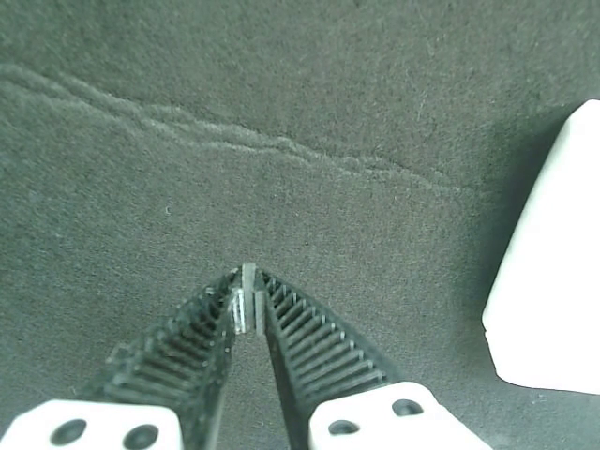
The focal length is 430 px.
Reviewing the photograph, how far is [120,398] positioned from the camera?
0.258ft

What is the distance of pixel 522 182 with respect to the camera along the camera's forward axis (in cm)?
19.7

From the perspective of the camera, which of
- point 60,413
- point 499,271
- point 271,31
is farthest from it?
point 499,271

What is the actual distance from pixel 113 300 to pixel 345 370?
15.7cm

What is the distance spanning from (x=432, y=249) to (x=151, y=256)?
136 millimetres

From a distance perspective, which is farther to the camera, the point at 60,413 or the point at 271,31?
the point at 271,31

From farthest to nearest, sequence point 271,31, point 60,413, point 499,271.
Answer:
point 499,271, point 271,31, point 60,413

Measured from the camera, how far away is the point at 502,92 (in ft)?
0.577

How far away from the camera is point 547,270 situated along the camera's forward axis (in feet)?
0.703

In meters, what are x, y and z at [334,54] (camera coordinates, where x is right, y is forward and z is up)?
(0.017, 0.163, 0.063)

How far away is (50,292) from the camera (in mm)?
207

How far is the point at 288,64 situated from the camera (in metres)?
0.164

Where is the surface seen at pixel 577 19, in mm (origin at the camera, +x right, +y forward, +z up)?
(111, 164, 77)

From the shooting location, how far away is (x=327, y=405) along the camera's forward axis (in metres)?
0.078

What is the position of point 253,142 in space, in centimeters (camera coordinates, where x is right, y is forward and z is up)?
(-1.5, 17.8, 3.2)

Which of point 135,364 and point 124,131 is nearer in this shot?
point 135,364

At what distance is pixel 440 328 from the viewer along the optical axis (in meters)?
0.237

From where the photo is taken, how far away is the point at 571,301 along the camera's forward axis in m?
0.222

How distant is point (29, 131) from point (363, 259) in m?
0.155

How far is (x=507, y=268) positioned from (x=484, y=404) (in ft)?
0.368

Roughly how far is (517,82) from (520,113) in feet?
0.046

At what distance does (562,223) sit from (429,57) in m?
0.106

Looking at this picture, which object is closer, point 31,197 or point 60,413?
point 60,413
